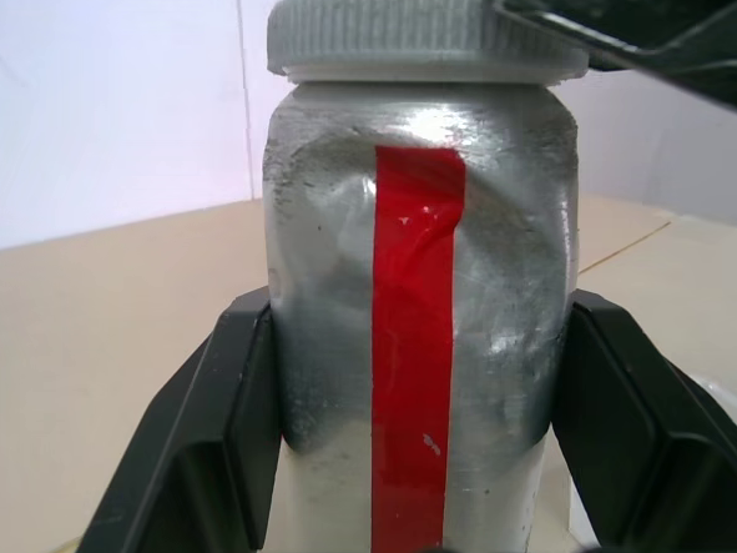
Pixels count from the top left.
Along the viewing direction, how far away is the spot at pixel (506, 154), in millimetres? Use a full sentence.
From the lens, the spot at pixel (506, 154) is about 63mm away.

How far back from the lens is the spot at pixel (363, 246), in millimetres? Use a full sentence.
In this image, the depth of the spot at pixel (363, 246) is roughly 66mm.

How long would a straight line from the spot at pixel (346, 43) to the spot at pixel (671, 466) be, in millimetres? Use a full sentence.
Measured point to point, the spot at pixel (346, 43) and the spot at pixel (671, 466) are 67mm apart.

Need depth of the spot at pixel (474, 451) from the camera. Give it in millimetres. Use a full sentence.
The spot at pixel (474, 451) is at a depth of 76mm.

